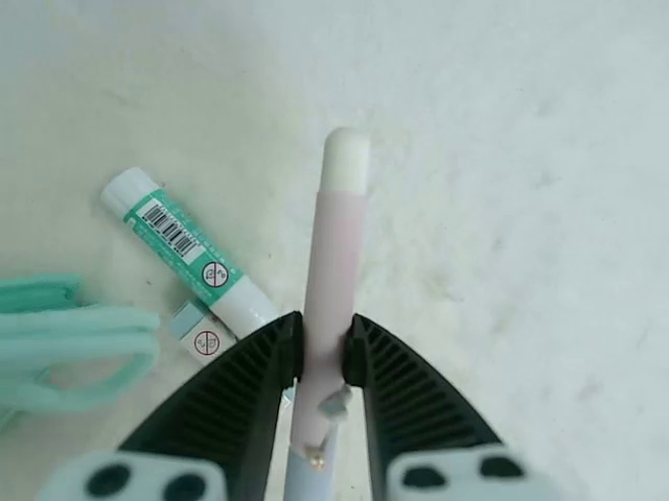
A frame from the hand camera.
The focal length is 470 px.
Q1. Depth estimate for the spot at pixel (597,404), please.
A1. about 23.4 cm

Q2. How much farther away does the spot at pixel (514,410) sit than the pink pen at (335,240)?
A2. about 11.1 cm

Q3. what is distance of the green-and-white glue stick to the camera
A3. about 18.5 cm

